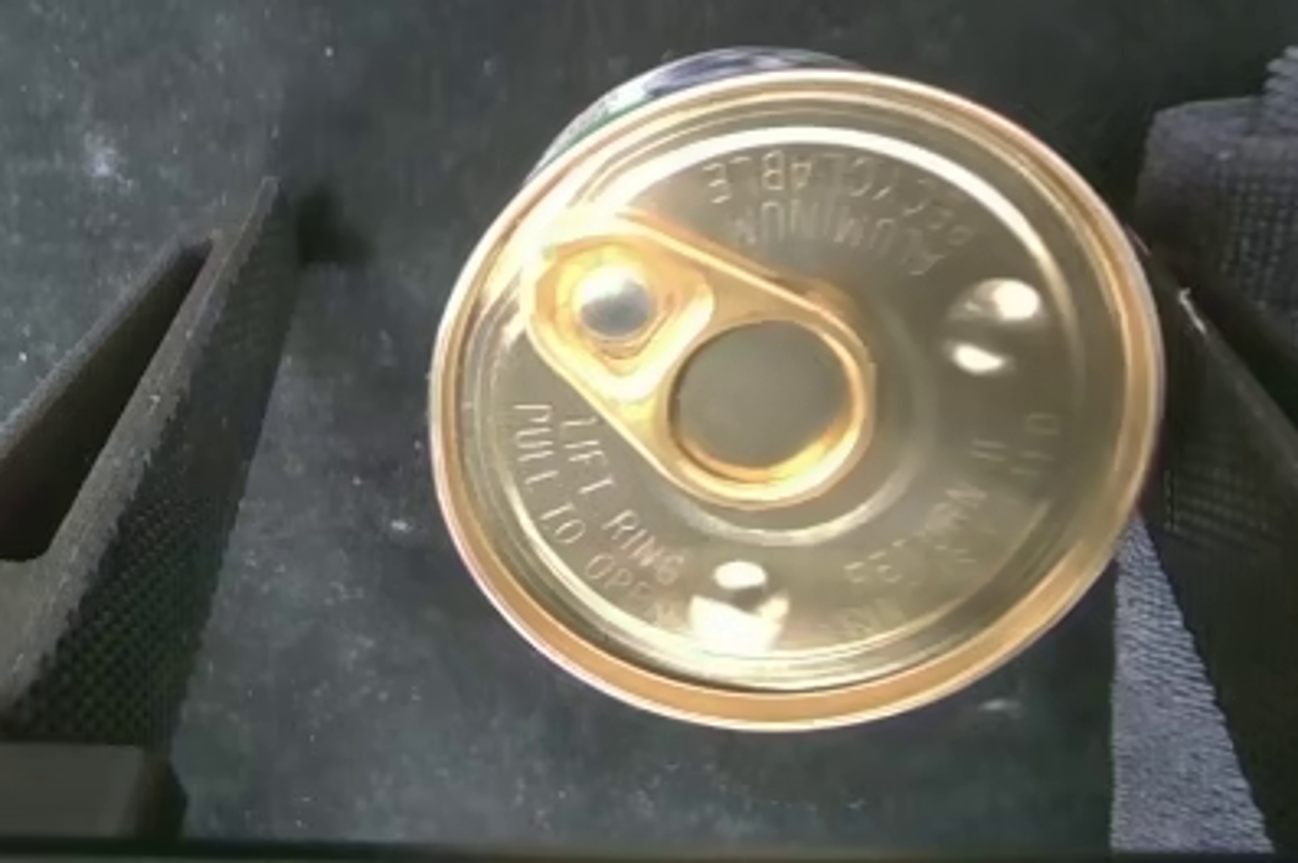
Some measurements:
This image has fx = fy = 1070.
The span of the tin from edge to edge is 6.4 centimetres.
The camera sees the tin at a depth of 9.5 centimetres.
